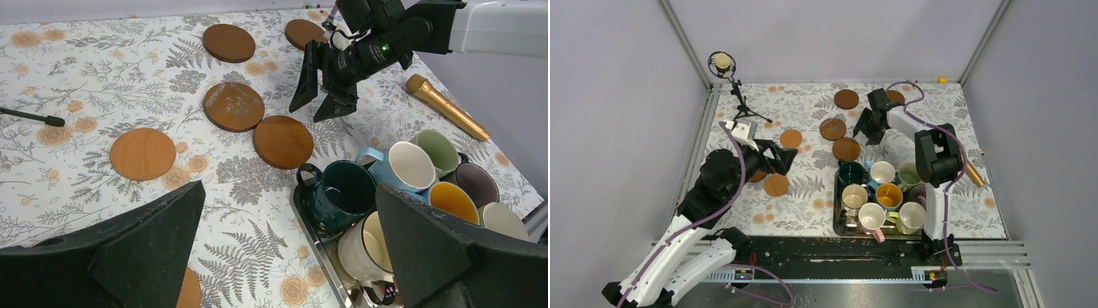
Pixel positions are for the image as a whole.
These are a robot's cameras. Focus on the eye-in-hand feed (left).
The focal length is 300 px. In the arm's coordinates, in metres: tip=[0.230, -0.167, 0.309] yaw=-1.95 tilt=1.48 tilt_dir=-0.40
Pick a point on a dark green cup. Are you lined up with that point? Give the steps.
Dark green cup: at (348, 190)
Where the gripper would land, going straight down: (223, 289)
Error right in the image: about 0.178 m
Error up in the image: about 0.154 m
Image right, in the arm's axes = (cos(yaw), sin(yaw)) = (cos(-1.95), sin(-1.95)) = (-0.370, -0.929)
Image up, in the arm's axes = (-sin(yaw), cos(yaw)) = (0.929, -0.370)
Move = error right * image right + error up * image up = 0.178 * (-0.370, -0.929) + 0.154 * (0.929, -0.370) = (0.077, -0.222) m
New position = tip + move = (0.230, -0.167) + (0.077, -0.222) = (0.307, -0.389) m
Distance to move = sqrt(0.077^2 + (-0.222)^2) = 0.235 m
Lined up (within 0.02 m)? 0.235 >= 0.02, so no
